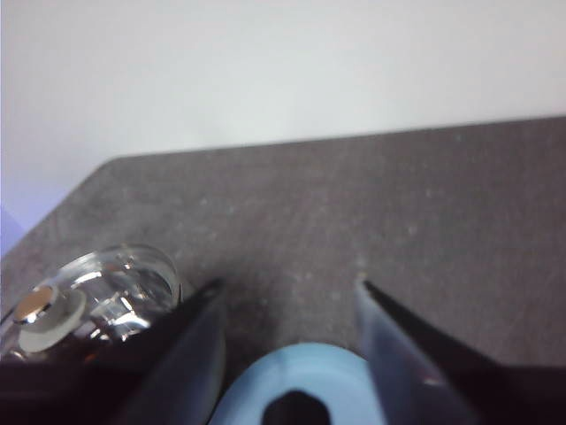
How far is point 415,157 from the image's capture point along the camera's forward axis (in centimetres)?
69.4

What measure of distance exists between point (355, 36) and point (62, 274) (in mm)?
578

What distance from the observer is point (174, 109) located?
0.913 meters

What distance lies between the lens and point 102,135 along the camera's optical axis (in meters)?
1.040

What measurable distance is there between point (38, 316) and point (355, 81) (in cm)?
61.4

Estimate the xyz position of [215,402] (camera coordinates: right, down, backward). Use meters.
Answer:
(-0.080, 0.204, -0.428)

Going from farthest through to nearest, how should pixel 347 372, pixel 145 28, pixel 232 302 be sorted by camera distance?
pixel 145 28 > pixel 232 302 > pixel 347 372

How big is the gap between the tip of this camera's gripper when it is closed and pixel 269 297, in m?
0.429

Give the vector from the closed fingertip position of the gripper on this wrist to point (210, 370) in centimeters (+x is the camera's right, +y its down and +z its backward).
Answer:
(-2.2, 1.9, 2.2)

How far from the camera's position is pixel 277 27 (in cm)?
71.6

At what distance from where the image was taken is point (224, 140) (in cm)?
93.4

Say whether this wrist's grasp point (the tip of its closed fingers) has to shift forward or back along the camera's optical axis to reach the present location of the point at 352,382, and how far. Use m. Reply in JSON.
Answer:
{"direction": "forward", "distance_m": 0.289}

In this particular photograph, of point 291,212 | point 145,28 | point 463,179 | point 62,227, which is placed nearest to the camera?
point 463,179

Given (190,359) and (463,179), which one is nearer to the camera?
(190,359)

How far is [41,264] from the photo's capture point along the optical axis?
78.5 cm

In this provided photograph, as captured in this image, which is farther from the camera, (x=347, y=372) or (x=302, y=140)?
(x=302, y=140)

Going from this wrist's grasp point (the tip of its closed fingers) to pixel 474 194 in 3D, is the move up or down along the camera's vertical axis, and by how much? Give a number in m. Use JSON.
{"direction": "up", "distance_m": 0.051}

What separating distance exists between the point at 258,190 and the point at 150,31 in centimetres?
38.5

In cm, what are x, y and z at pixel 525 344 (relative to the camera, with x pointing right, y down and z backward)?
(23.9, 13.6, -40.7)

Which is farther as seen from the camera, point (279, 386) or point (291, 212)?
point (291, 212)

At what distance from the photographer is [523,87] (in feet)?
2.161

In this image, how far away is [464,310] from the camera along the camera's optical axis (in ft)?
1.491

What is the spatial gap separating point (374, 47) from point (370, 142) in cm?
17.2

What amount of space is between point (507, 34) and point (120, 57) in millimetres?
738

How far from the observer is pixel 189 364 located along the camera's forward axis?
0.310 ft

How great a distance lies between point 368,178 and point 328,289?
23.9 cm

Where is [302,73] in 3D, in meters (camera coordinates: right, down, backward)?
(0.023, -0.264, -0.761)
